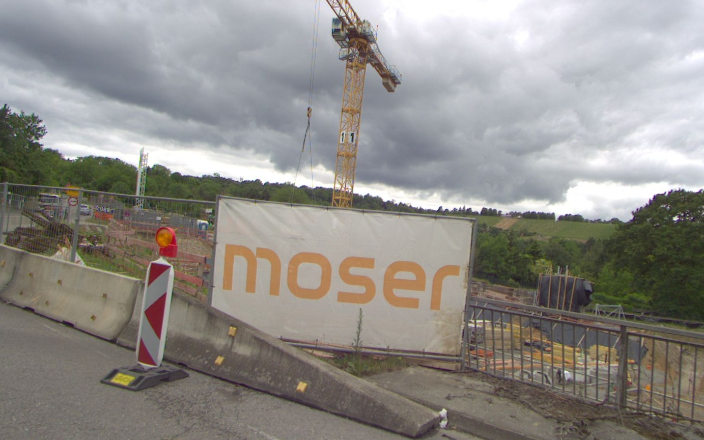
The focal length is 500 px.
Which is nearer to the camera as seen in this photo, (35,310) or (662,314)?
(35,310)

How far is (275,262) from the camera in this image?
6.60m

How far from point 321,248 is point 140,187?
183 feet

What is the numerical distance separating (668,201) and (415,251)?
8524 cm

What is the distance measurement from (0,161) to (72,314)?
6753 cm

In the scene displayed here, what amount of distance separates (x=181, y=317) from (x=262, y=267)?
1.23 m

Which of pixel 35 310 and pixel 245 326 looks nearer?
pixel 245 326

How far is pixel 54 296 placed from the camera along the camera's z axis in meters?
7.81

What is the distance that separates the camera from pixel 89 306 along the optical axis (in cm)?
727

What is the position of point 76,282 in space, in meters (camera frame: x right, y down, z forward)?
(-4.14, 0.92, 7.60)

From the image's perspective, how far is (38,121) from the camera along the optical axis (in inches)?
3217

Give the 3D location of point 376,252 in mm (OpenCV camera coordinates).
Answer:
(328, 420, 6547)

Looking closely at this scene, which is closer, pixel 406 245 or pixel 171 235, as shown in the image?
pixel 406 245

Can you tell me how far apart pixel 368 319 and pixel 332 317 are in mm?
488

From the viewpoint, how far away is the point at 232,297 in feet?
21.9

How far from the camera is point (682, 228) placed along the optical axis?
7274 cm

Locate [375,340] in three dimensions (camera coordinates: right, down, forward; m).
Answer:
(0.31, 1.54, 6.55)

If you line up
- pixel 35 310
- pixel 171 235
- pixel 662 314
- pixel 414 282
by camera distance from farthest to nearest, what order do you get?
1. pixel 662 314
2. pixel 171 235
3. pixel 35 310
4. pixel 414 282

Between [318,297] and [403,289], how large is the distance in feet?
3.68

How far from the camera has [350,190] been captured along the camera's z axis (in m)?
59.0

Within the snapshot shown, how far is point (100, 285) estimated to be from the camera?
23.8 ft

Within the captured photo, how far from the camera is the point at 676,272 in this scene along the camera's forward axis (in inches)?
2789

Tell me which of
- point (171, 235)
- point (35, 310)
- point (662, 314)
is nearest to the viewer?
point (35, 310)
